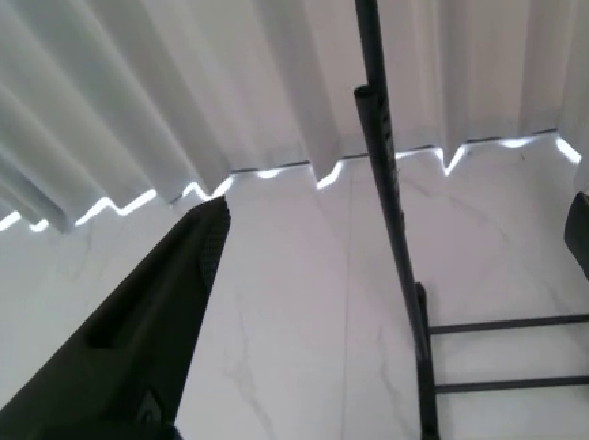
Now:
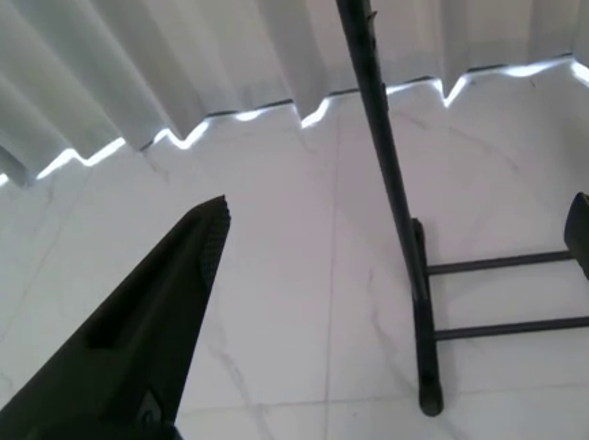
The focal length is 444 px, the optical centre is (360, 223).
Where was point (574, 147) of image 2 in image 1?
[557, 219]
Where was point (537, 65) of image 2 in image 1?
[527, 138]
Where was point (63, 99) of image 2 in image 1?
[104, 158]
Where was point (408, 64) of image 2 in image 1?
[414, 134]
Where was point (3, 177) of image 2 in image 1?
[44, 222]
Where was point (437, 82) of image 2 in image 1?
[438, 150]
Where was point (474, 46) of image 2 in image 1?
[472, 122]
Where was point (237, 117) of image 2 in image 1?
[259, 174]
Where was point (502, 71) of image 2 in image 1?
[496, 142]
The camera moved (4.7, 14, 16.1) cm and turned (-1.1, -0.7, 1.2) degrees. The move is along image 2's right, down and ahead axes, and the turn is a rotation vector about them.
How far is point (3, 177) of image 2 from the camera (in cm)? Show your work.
In image 1: (44, 222)
Lens distortion: too large to triangulate
Depth ≈ 145.4 cm
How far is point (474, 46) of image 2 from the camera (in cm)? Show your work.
In image 1: (472, 122)
Lens distortion: small
Corrected for the turn = (472, 122) rotated by (1.1, 0.7, -1.2) degrees = (476, 110)
Parallax in y = 110 - 46 = 64 px
Pixels from centre = 110 - 223 = -113 px
Depth = (focal length × move down - pixels from centre × move ahead) / parallax = (444 × 14 - (-113) × 16.1) / 64 = (6216 - (-1819.3)) / 64 = 8035.3 / 64 = 125.6 cm
